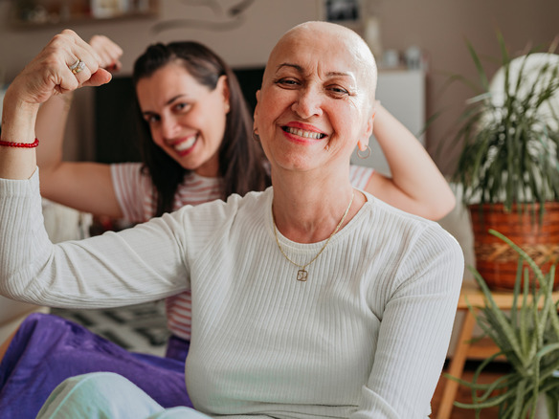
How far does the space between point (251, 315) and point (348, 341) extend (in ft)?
0.56

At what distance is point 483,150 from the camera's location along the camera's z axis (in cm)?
190

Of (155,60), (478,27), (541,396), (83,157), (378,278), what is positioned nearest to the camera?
(378,278)

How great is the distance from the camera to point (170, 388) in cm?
130

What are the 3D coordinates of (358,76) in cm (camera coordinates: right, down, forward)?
(13, -21, 106)

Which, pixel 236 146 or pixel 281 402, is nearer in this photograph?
pixel 281 402

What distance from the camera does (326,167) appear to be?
1.06 m

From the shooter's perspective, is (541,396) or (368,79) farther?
(541,396)

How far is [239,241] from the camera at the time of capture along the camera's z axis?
1161 mm

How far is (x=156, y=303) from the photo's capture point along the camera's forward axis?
381cm

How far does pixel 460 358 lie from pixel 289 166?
3.71ft

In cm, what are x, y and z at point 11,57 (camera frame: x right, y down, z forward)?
(-236, -134, 570)

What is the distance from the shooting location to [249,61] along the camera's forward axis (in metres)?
5.20

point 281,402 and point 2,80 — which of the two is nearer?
point 281,402

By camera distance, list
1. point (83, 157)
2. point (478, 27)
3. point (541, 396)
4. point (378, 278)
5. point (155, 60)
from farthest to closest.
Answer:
1. point (83, 157)
2. point (478, 27)
3. point (155, 60)
4. point (541, 396)
5. point (378, 278)

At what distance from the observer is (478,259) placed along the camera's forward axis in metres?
1.95

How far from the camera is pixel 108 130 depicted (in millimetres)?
5367

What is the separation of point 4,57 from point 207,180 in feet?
15.7

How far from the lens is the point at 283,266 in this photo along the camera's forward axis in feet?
3.60

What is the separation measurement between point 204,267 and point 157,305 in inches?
106

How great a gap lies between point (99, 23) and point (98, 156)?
113 centimetres

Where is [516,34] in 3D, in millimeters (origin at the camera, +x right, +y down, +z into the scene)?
(1673, -1234, 4681)

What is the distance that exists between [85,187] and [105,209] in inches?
3.4
